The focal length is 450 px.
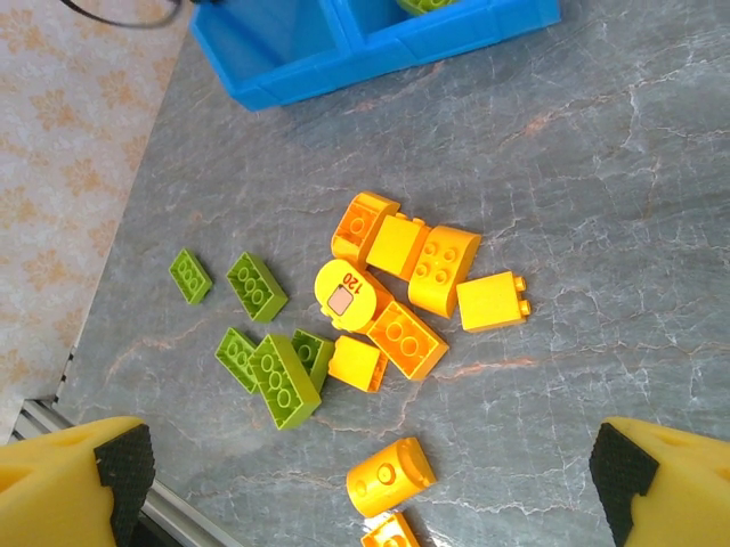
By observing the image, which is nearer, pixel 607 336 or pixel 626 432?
pixel 626 432

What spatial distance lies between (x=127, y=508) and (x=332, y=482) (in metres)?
0.27

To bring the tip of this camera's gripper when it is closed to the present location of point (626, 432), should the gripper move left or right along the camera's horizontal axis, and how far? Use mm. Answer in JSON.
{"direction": "right", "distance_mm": 48}

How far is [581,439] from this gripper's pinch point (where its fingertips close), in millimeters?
209

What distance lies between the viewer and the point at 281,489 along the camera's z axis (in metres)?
0.35

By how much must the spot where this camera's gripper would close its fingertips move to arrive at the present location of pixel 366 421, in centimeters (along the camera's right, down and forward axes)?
(-0.3, 7.7, 23.6)

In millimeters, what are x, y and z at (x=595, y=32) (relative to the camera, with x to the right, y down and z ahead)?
(161, -169, 314)

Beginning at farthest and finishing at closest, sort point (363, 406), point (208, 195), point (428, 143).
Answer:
point (208, 195)
point (428, 143)
point (363, 406)

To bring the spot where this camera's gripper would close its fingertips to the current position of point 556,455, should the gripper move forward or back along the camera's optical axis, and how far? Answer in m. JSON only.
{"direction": "forward", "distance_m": 0.164}

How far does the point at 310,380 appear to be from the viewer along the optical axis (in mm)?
330

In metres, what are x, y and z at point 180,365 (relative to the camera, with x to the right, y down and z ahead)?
(-0.196, 0.099, 0.460)

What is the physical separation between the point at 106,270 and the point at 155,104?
0.963 feet

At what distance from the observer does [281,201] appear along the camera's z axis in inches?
17.48

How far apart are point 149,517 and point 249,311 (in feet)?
0.74

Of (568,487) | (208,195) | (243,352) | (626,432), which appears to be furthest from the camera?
(208,195)

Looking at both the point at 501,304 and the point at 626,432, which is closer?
the point at 626,432

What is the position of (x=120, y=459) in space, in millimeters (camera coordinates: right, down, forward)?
(-47, 36, 83)

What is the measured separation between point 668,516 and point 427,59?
1.186ft

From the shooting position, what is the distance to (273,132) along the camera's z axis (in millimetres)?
480

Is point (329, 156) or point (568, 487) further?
point (329, 156)

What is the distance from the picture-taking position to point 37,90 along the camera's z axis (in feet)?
1.92

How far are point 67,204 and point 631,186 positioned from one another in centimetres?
69.5

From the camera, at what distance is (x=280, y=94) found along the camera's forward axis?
428mm

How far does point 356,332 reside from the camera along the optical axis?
12.83 inches

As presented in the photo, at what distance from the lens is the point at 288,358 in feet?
1.08

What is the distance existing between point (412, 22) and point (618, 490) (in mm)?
339

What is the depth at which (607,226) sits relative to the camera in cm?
27.6
